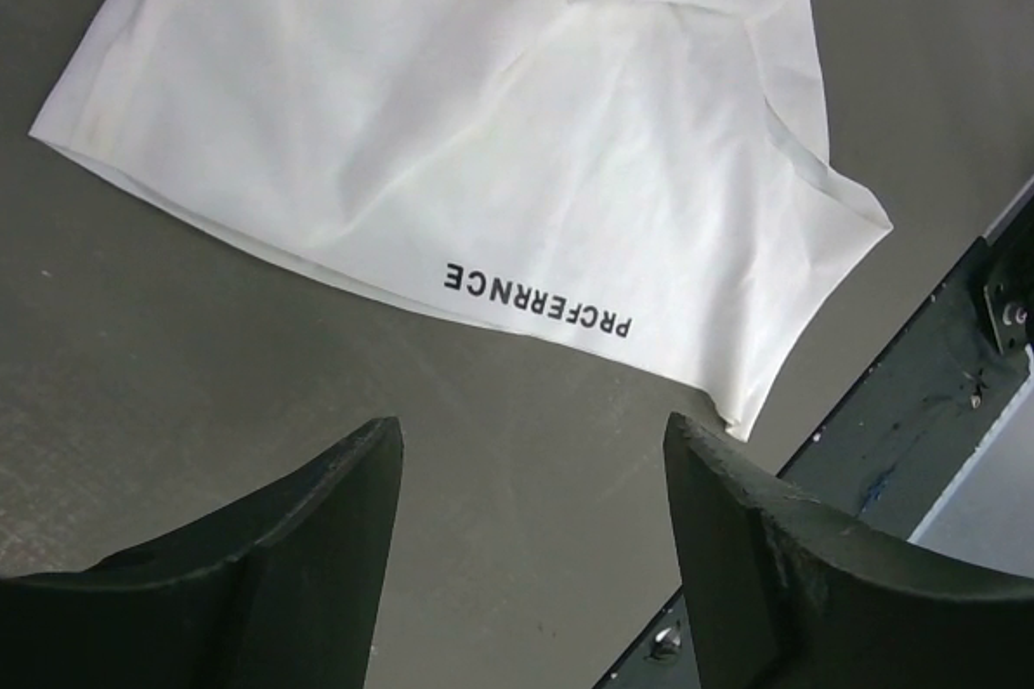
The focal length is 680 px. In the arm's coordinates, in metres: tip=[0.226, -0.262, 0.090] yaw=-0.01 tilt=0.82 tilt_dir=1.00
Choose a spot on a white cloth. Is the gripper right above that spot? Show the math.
White cloth: pixel (549, 134)
Spot straight below the gripper: (411, 367)
Error right in the picture ~ 0.048 m
Error up in the picture ~ 0.072 m
Picture right, in the arm's axes = (cos(yaw), sin(yaw)) = (cos(-0.01), sin(-0.01)) = (1.000, -0.010)
Picture up, in the arm's axes = (-sin(yaw), cos(yaw)) = (0.010, 1.000)
Move = error right * picture right + error up * picture up = 0.048 * (1.000, -0.010) + 0.072 * (0.010, 1.000) = (0.049, 0.072) m
Goal = tip + move = (0.226, -0.262) + (0.049, 0.072) = (0.275, -0.190) m
Distance to move = sqrt(0.049**2 + 0.072**2) = 0.087 m
Lined up (within 0.02 m)? 0.087 >= 0.02, so no
